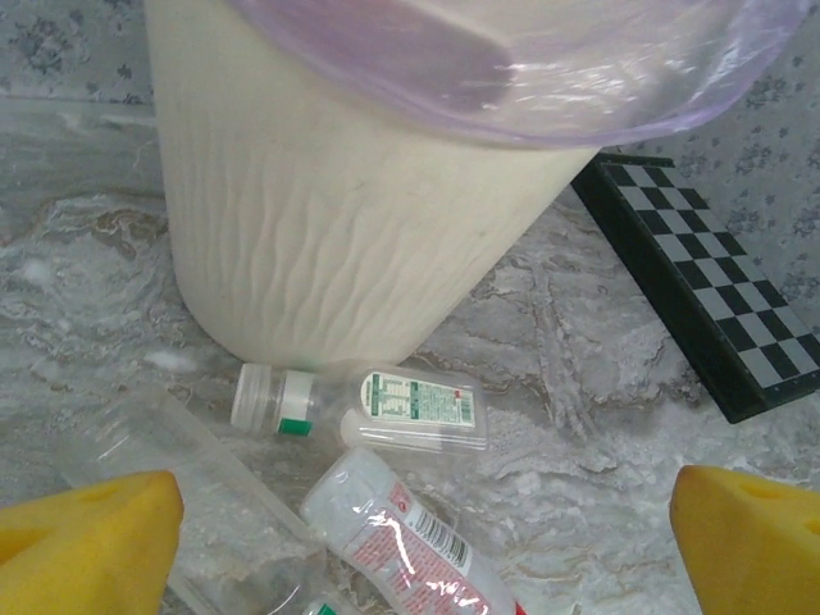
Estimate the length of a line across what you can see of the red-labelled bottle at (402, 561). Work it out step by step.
Physical size ≈ 5.0 cm
Endpoints: (378, 588), (441, 521)
Size in pixels = √((441 - 378)² + (588 - 521)²) = 92 px
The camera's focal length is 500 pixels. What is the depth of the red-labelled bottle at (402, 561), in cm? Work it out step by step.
Depth = focal length · physical size / size in pixels = 500 · 5.0 / 92 = 27.2 cm
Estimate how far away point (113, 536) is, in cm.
7.5
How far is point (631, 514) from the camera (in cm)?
40.3
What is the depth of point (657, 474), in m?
0.437
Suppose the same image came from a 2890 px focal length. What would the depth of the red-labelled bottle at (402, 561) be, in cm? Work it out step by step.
Depth = focal length · physical size / size in pixels = 2890 · 5.0 / 92 = 157.1 cm
